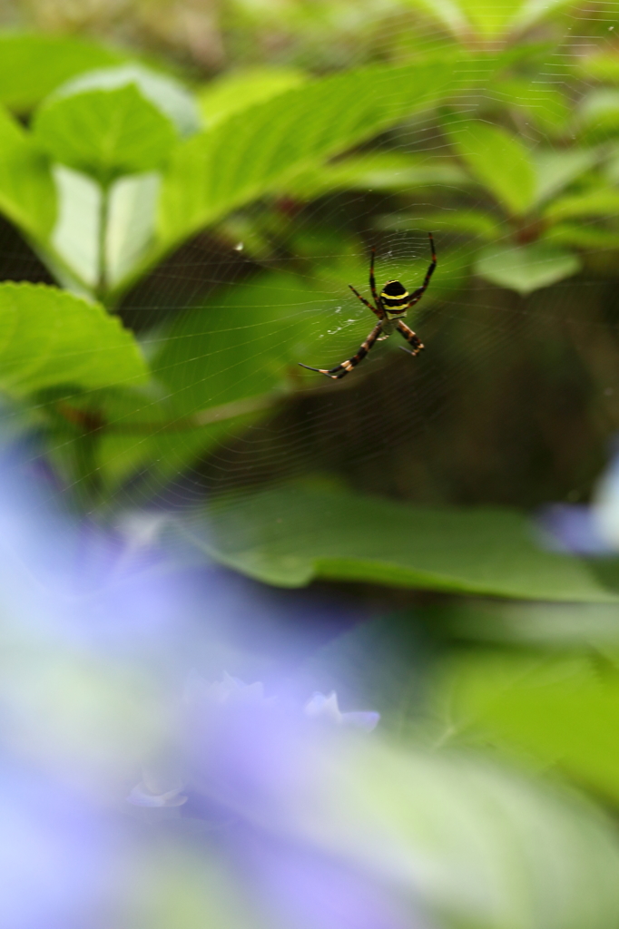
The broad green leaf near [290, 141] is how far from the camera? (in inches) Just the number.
16.2

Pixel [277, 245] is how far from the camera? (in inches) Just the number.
21.6

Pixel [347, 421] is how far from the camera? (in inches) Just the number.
22.5

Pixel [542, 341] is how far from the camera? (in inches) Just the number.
23.1

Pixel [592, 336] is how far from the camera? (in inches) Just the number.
22.9

